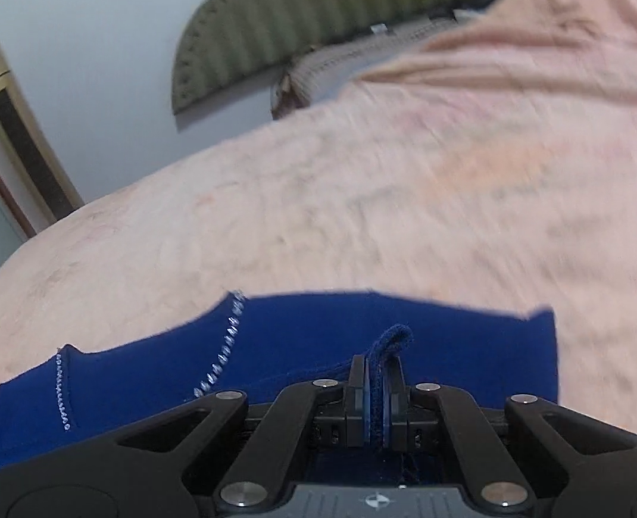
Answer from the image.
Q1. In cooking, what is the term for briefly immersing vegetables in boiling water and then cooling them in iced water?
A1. Blanching

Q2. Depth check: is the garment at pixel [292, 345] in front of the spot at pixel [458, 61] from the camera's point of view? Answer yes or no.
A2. Yes

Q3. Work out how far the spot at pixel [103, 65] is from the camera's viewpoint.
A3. 123.1 centimetres

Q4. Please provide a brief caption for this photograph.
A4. Robotic gripper pinching blue fabric on a bed

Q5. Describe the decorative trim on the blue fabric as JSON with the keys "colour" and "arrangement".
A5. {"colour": "silvery white", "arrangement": "narrow lines"}

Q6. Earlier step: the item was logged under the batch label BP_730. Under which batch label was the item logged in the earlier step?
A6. BP_730

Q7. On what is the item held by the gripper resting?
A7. On the bed

